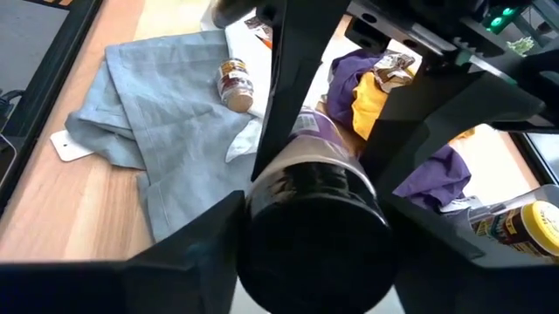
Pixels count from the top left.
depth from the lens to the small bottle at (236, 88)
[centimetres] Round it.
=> I'd say 32 cm.
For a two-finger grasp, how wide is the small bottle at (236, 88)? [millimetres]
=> About 39 mm, judging by the image.
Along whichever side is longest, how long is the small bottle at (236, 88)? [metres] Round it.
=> It measures roughly 0.07 m.
